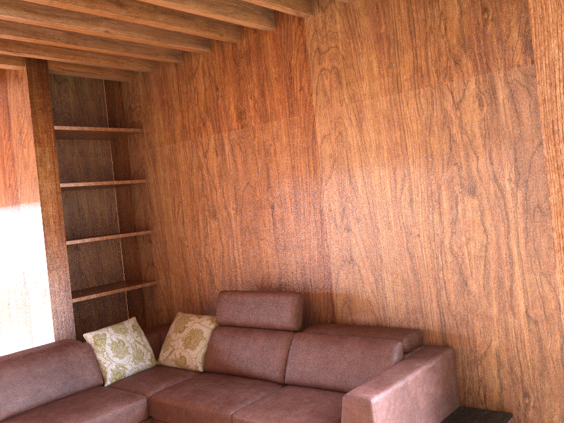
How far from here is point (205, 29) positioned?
133 inches

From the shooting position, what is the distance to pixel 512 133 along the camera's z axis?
2607 millimetres

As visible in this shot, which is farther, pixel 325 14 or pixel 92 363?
pixel 92 363

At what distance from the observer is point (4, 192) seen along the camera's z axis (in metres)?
3.97

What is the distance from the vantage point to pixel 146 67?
13.3ft

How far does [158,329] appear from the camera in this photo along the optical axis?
408 cm

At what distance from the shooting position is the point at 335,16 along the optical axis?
3150 mm

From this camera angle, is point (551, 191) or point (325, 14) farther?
point (325, 14)

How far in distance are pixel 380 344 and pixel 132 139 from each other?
2.54 m

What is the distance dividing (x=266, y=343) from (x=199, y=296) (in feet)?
3.12

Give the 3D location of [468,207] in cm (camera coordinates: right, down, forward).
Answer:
(89, -2, 276)

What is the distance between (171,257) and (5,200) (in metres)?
1.19

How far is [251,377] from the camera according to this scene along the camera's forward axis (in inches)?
128

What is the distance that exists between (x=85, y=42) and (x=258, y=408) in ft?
7.46

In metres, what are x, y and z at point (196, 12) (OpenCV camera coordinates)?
(-0.44, -1.03, 2.98)

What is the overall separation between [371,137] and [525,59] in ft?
2.77

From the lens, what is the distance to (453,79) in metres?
2.76

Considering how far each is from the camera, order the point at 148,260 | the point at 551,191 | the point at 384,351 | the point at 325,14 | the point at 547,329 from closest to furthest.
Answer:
the point at 551,191
the point at 547,329
the point at 384,351
the point at 325,14
the point at 148,260

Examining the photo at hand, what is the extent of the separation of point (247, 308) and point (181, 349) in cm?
53

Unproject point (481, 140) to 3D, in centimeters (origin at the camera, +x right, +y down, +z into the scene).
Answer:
(93, -33, 270)

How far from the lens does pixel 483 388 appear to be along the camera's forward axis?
279cm

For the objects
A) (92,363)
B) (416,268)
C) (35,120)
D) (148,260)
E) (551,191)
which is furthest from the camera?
(148,260)

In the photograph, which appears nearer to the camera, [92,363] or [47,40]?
[47,40]
